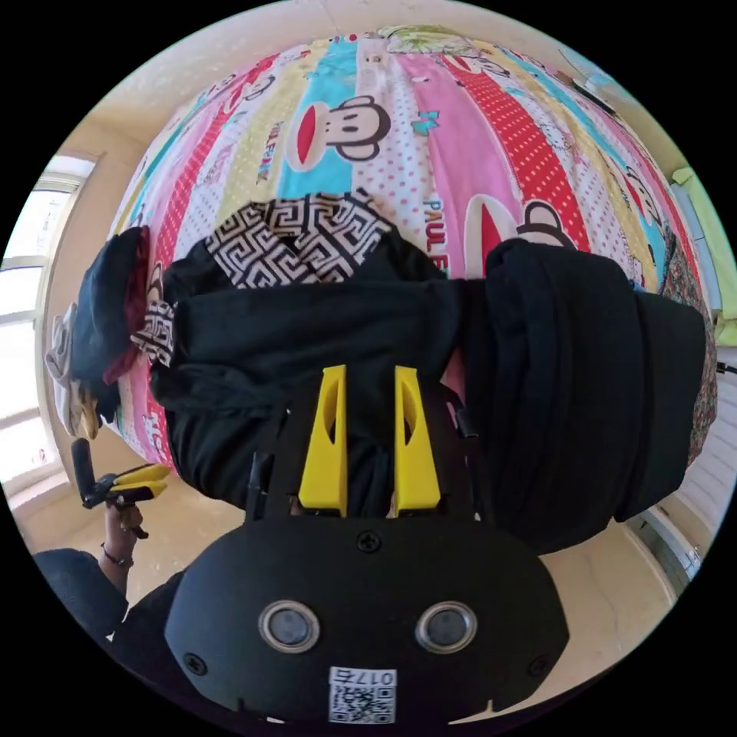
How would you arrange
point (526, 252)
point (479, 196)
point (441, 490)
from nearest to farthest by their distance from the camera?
point (441, 490), point (526, 252), point (479, 196)

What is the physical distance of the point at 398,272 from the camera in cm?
17.6

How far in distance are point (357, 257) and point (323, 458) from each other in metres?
0.186

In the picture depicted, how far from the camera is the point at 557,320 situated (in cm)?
8.5

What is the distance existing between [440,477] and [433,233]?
0.695ft

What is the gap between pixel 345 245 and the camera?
0.622 ft

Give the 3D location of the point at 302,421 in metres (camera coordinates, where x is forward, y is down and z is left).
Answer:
(0.084, 0.018, 0.027)

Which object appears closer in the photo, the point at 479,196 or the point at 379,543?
the point at 379,543

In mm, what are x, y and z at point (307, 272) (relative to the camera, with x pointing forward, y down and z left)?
(194, -103, 62)

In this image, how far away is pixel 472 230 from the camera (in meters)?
0.171

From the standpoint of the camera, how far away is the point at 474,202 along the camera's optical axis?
0.166 meters

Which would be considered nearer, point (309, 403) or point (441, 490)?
point (441, 490)

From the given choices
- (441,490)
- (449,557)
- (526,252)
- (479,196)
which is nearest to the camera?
(449,557)

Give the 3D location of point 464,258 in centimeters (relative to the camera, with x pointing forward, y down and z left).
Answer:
(17.7, -11.4, -9.0)

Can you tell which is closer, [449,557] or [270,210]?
[449,557]

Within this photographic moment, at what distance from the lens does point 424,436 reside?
0.258 feet

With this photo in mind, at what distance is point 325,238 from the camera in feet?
0.624

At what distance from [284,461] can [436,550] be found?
0.183ft

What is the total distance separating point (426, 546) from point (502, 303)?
13.5cm

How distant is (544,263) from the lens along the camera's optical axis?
86mm

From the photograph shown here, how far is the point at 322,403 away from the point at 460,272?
0.579 feet

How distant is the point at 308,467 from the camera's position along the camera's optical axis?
0.068 meters

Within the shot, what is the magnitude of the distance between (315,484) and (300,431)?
0.023 m
